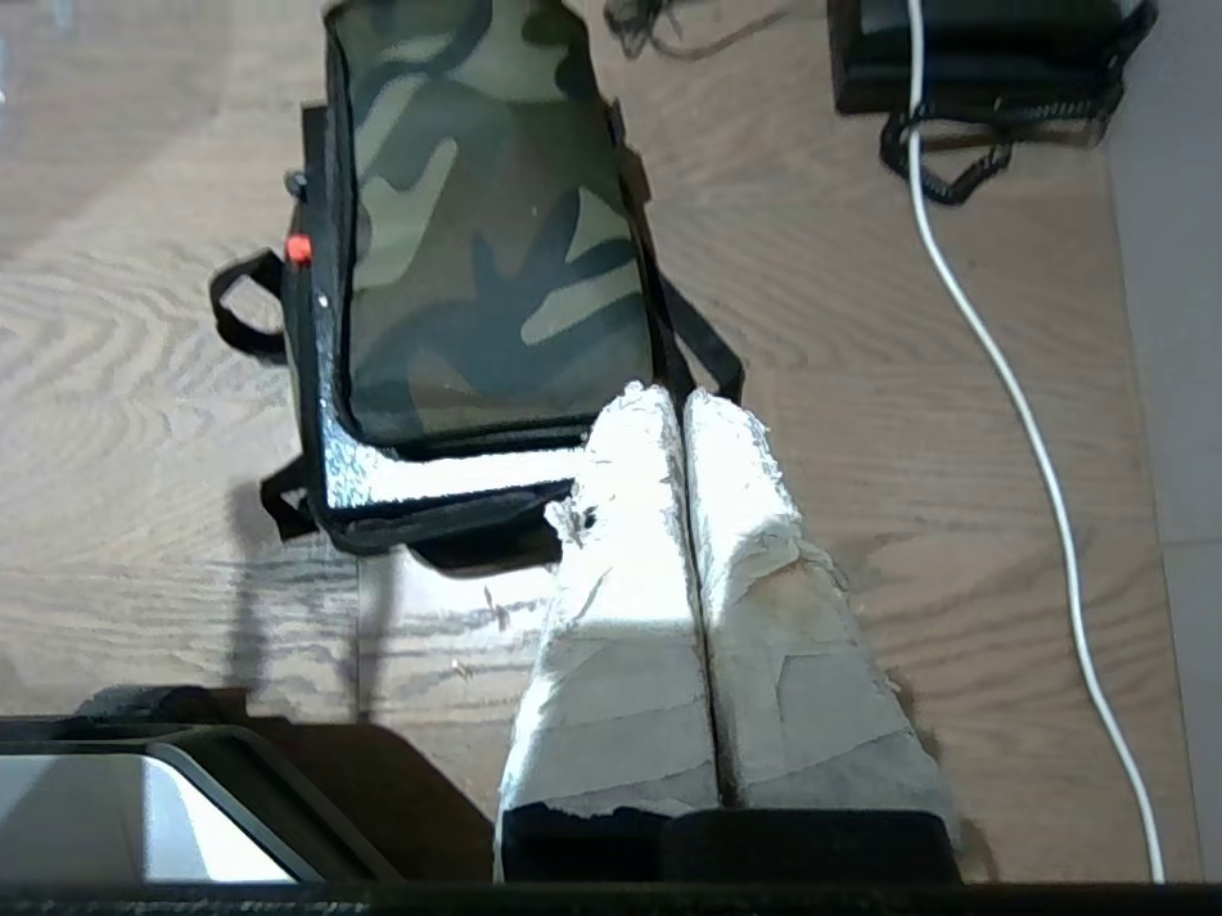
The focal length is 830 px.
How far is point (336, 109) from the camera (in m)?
0.513
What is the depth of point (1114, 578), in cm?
61.6
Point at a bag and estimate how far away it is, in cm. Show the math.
Location: (468, 287)
Endpoints: (327, 56), (538, 509)
Span in the image = √((538 - 327)² + (509 - 56)²) = 500 px
Actual span ≈ 31.8 cm
Depth = focal length × actual span / span in the image = 830 × 31.8 / 500 = 52.8 cm
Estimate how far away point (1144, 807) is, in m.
0.595
